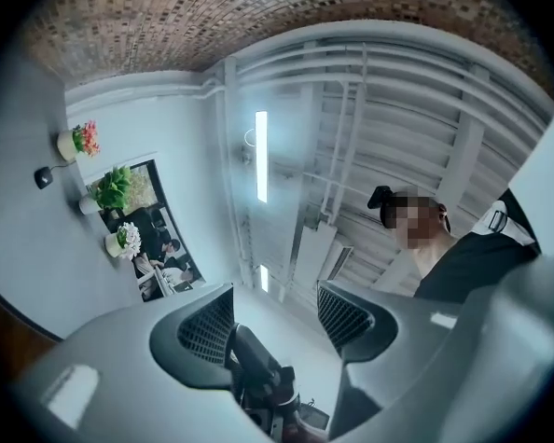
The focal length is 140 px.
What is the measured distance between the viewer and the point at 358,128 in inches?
42.15

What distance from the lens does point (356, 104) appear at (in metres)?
0.947

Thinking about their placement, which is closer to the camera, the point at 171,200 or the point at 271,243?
the point at 171,200

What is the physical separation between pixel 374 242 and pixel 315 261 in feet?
2.986

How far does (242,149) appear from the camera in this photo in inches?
97.00

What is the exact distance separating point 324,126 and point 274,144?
0.821 metres

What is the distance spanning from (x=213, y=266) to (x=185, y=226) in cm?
168.7

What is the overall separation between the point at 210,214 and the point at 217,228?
1.589ft

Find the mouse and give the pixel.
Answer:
[44, 176]

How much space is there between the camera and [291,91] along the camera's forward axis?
1421mm

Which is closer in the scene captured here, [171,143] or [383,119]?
[383,119]

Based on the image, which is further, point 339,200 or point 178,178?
point 178,178

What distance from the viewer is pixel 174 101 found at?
4.571 feet

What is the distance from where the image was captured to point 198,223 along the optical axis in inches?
111.61

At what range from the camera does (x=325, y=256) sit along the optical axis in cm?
195.8

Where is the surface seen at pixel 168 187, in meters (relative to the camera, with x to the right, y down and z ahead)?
(-1.882, -0.573, 2.043)

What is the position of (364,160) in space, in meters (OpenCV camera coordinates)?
(0.980, -0.676, 1.357)

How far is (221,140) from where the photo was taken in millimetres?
1948
